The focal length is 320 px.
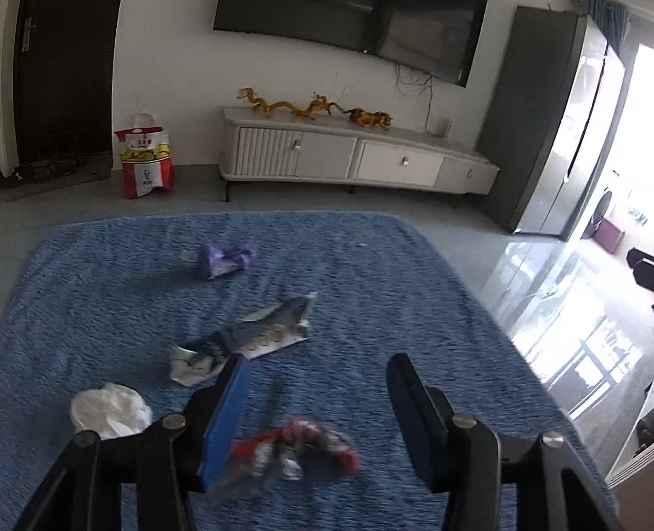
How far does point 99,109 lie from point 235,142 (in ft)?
4.122

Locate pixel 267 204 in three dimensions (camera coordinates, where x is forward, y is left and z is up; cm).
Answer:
(149.0, 28.6, 29.3)

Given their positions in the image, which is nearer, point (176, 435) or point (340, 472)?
point (176, 435)

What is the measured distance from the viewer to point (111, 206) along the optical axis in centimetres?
123.5

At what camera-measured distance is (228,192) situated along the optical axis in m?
1.448

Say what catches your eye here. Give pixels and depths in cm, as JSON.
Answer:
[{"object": "fuzzy blue rug", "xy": [375, 279], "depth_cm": 40.4}]

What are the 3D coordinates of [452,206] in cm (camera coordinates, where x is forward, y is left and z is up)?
(207.0, -87.0, 41.2)

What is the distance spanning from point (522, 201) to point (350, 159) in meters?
1.248

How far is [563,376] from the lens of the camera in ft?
3.147

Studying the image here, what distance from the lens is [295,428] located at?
0.204 m

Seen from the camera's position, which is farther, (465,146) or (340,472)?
(465,146)

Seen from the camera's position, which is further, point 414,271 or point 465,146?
point 465,146

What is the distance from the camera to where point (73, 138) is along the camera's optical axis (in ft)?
5.143

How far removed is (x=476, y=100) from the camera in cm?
189.5

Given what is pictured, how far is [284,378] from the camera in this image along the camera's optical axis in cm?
26.3

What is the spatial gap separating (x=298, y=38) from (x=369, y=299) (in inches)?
58.00

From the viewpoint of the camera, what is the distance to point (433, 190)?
6.200ft

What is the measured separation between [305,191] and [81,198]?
1.207m
